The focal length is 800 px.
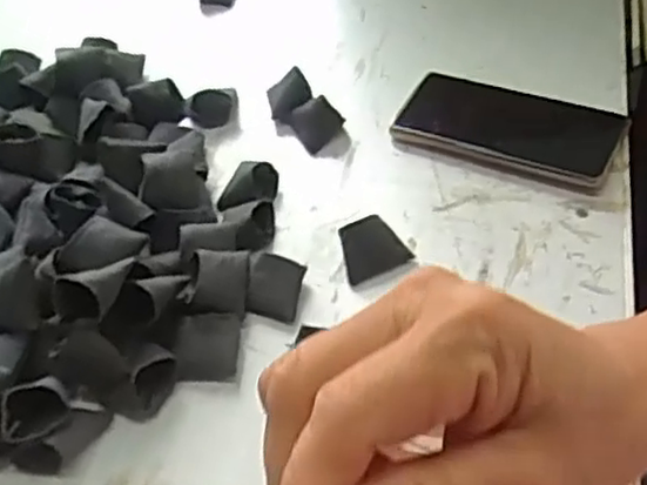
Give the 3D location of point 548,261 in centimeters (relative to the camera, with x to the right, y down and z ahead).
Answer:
(14.2, 1.2, 50.0)

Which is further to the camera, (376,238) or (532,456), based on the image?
(376,238)

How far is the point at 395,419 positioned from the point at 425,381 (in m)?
0.011

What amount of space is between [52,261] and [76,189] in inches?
3.19

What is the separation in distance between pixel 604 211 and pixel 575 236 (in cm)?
2.8

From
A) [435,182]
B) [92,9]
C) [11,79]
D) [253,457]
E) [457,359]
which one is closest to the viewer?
[457,359]

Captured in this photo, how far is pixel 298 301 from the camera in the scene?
1.693 feet

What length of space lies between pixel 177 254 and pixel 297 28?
0.271m

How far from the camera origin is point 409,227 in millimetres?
539

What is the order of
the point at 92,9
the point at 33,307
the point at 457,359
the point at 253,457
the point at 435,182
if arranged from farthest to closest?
the point at 92,9
the point at 435,182
the point at 33,307
the point at 253,457
the point at 457,359

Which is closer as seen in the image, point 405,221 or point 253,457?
point 253,457

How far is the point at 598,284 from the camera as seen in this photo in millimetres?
485

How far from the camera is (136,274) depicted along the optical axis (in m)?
0.502

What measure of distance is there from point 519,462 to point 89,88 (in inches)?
20.67

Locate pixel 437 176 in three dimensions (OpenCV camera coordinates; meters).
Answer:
(0.081, -0.047, 0.563)

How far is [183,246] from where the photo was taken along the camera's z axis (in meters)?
0.526

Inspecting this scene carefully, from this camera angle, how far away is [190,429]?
46.9 centimetres

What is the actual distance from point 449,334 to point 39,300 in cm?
37.0

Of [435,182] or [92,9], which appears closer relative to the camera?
[435,182]

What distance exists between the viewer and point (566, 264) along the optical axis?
49.6cm

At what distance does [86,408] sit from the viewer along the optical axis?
491mm

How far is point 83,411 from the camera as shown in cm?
47.9

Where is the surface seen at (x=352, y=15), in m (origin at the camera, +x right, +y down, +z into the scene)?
(0.026, -0.199, 0.695)
